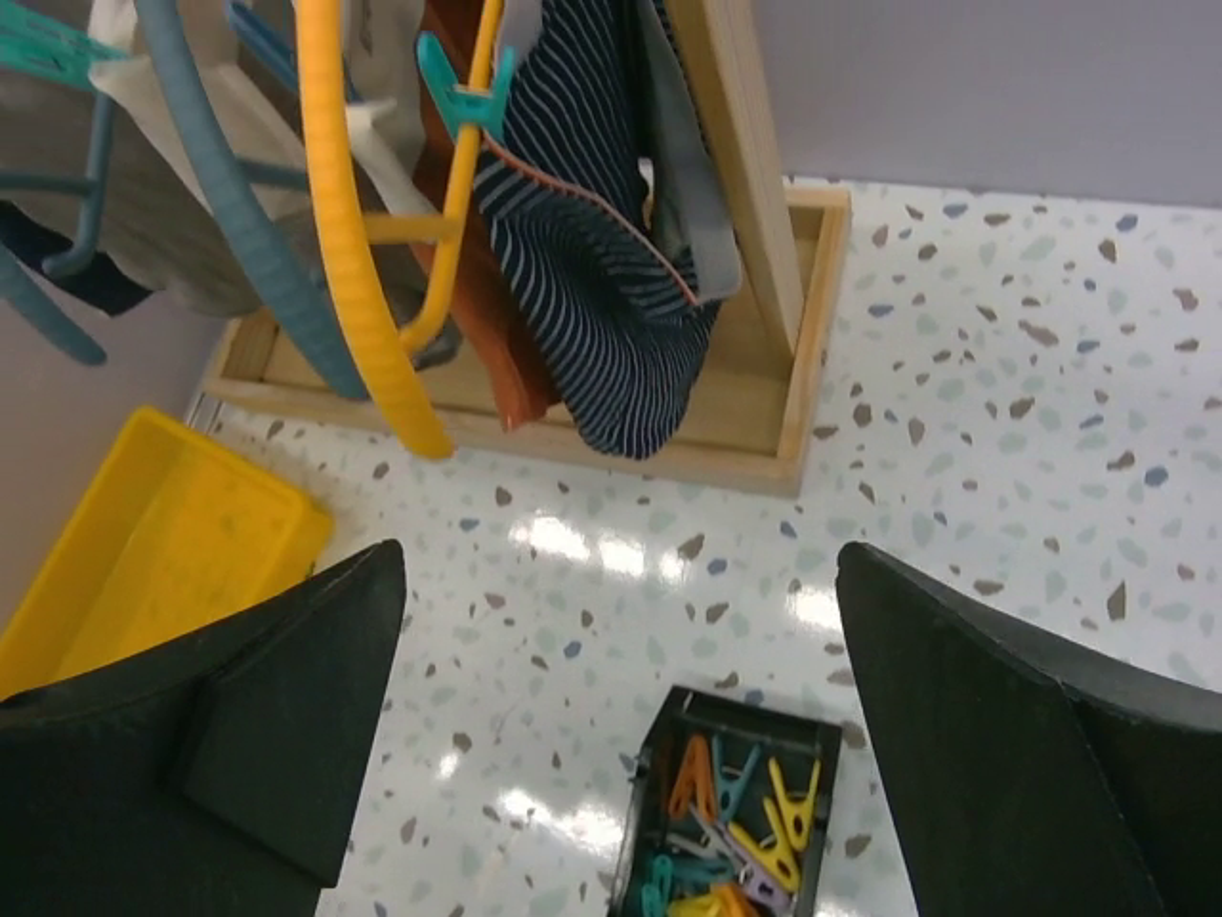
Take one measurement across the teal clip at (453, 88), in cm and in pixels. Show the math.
Real size ~ 2.6 cm
Opposite edges: (423, 83), (506, 98)
Apparent size = sqrt((506 - 423)**2 + (98 - 83)**2) = 84 px
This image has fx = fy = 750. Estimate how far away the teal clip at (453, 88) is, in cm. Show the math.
Depth = focal length * real size / apparent size = 750 * 2.6 / 84 = 23.2 cm
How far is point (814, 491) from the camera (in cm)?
57.4
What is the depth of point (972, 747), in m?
0.091
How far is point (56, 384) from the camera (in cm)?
70.7
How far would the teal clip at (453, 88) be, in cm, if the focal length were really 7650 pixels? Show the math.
Depth = focal length * real size / apparent size = 7650 * 2.6 / 84 = 236.8 cm
